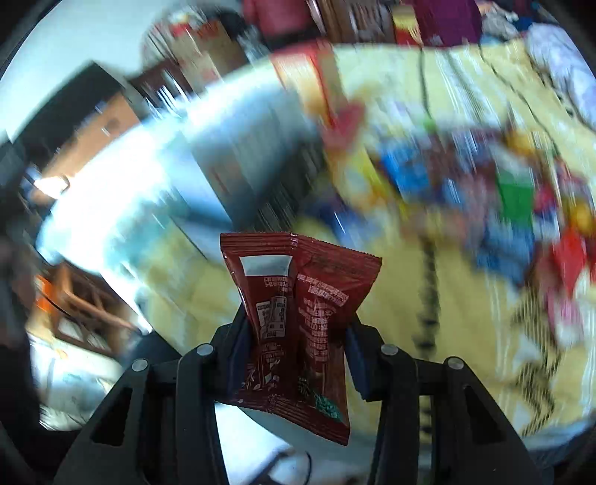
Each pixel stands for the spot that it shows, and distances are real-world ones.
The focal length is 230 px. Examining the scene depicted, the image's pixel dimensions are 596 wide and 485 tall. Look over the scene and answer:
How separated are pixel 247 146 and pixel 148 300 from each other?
0.228m

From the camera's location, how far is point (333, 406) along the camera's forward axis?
8.5 centimetres

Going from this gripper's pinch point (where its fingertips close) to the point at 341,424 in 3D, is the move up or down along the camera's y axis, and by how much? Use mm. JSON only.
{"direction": "down", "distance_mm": 44}

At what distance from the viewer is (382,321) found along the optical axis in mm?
174

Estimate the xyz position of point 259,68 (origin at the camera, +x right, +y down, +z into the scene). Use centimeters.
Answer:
(-18.1, -86.7, 84.4)

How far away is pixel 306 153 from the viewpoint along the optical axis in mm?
249

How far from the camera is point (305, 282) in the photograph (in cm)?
8.9

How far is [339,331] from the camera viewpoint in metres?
0.093

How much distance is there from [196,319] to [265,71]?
996 mm

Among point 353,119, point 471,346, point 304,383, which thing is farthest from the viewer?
point 353,119

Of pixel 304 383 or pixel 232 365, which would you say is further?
pixel 304 383

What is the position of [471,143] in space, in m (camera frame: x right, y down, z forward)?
(0.203, -0.123, 0.189)

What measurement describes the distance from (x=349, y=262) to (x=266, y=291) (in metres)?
0.036

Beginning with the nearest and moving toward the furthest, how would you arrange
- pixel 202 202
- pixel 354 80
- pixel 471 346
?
pixel 471 346 < pixel 202 202 < pixel 354 80

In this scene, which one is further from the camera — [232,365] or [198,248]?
[198,248]

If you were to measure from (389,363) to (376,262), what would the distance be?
0.131ft

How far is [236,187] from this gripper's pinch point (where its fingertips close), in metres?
0.114

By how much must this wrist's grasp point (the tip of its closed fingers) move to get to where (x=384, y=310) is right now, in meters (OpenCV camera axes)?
(0.072, 0.016, 0.050)

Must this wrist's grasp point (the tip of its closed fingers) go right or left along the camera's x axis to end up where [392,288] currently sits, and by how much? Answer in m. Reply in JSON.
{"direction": "right", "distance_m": 0.082}

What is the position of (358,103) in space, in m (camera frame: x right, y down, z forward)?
(0.125, -0.294, 0.387)

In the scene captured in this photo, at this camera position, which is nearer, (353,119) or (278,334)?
(278,334)

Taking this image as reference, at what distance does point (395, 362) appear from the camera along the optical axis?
6.6cm

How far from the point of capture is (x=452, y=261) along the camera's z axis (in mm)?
187

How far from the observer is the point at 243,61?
1.390 meters

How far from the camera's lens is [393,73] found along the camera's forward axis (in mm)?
478

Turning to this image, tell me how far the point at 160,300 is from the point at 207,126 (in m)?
0.206

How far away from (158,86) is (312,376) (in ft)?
6.524
